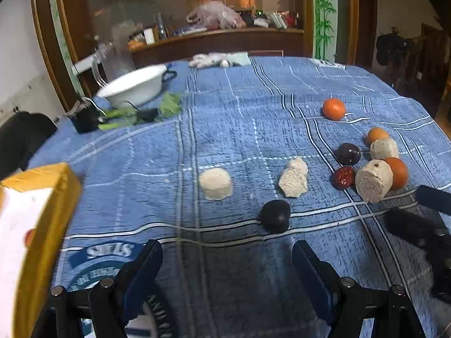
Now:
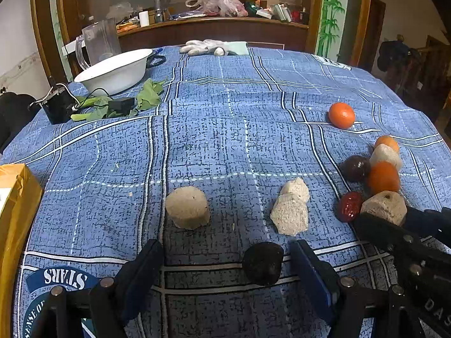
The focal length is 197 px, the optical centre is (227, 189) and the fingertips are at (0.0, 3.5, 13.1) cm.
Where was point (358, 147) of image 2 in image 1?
[350, 133]
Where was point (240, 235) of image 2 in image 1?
[257, 201]
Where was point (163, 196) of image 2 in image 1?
[194, 179]
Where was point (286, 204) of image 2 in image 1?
[289, 173]
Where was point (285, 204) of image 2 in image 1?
[288, 173]
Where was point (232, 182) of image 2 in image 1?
[247, 165]
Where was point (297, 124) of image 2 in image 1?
[296, 119]
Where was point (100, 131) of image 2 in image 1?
[134, 135]
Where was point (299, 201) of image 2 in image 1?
[299, 171]
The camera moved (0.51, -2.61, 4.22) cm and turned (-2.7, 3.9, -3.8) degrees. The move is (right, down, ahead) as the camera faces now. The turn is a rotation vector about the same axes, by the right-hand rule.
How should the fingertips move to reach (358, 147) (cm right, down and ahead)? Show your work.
Match in image 1: (350, 133)
Lens distortion: large, but it mostly cancels out here
Corrected for the turn = (350, 133) rotated by (2.7, -3.9, 3.8) degrees = (337, 133)
Shift in x = 337 − 358 = -21 px
Pixels from centre = 337 − 227 = 110 px
Depth = (focal length × move right − pixels from centre × move ahead) / shift = (197 × 0.51 − 110 × 4.22) / (-21) = (100.47 − 464.2) / (-21) = -363.73 / (-21) = 17.3 cm
Right of the camera ≈ 14.0 cm
Down from the camera ≈ -4.5 cm
Offset = (right, down, depth) − fingertips = (14.0, -4.5, 17.3) − (0.0, 3.5, 13.1) = (14.0, -8.0, 4.2) cm
If I closed now, would that point be between the fingertips? no
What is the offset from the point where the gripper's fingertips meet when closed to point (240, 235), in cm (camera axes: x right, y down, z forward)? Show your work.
Match in image 1: (257, 201)
Lens distortion: small
Corrected for the turn = (257, 201) rotated by (2.7, -3.9, 3.8) degrees = (243, 193)
Shift in y = 193 − 235 = -42 px
Pixels from centre = 193 − 189 = 4 px
Depth = (focal length × move down − pixels from centre × move ahead) / shift = (197 × (-2.61) − 4 × 4.22) / (-42) = (-514.17 − 16.88) / (-42) = -531.05 / (-42) = 12.6 cm
Right of the camera = (x − centre x) × depth / focal length = (240 − 227) × 12.6 / 197 = 0.8 cm
Down from the camera = (y − centre y) × depth / focal length = (235 − 189) × 12.6 / 197 = 2.9 cm
Offset = (right, down, depth) − fingertips = (0.8, 2.9, 12.6) − (0.0, 3.5, 13.1) = (0.8, -0.6, -0.5) cm
If I closed now, would that point be between the fingertips? yes
